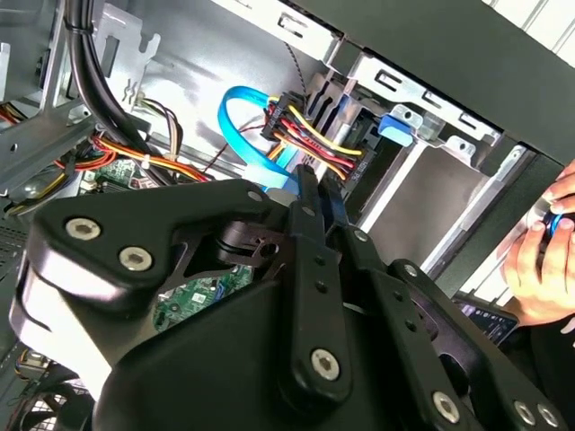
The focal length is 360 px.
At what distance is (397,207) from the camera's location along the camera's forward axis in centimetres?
29.5

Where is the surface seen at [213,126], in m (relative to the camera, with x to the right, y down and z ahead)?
(-0.066, -0.079, 0.322)

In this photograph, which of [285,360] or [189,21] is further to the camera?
[189,21]

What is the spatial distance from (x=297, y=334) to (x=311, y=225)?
0.050 meters

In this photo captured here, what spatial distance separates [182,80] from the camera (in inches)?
11.87

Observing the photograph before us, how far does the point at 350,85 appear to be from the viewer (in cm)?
20.4

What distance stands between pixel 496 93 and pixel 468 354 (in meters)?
0.117

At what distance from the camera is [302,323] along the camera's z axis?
70 mm

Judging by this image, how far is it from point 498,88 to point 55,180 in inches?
13.17

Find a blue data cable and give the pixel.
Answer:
(225, 119)

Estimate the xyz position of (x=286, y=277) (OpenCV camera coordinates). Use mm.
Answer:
(0, 16, 90)

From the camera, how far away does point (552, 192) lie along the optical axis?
38.2 centimetres

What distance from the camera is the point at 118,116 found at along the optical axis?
8.18 inches

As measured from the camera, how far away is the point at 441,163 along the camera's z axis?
256 millimetres

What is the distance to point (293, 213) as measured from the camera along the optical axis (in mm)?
118

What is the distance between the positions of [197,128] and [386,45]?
219 millimetres

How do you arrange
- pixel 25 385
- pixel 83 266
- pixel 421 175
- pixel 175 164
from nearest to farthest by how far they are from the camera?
1. pixel 83 266
2. pixel 175 164
3. pixel 421 175
4. pixel 25 385

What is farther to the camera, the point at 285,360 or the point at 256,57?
the point at 256,57
